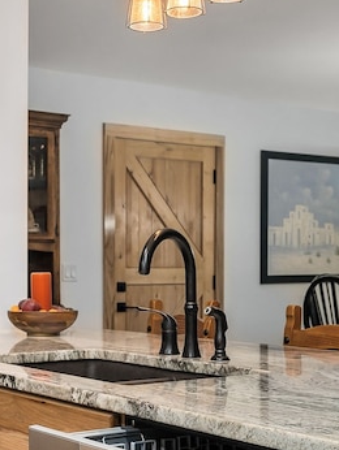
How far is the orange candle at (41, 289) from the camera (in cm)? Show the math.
Edge pixels: (40, 271), (41, 310)
Physical span ≈ 13.3 cm
Span in pixels = √((41 − 40)² + (310 − 271)²) = 39 px
Focal length ≈ 900 px
Distance from the camera = focal length × physical span / span in pixels = 900 × 13.3 / 39 = 306.9 cm
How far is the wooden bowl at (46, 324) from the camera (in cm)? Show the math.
Edge pixels: (8, 319), (77, 317)
Physical span ≈ 22.9 cm
Span in pixels = √((77 − 8)² + (319 − 317)²) = 69 px
Distance from the camera = focal length × physical span / span in pixels = 900 × 22.9 / 69 = 298.7 cm
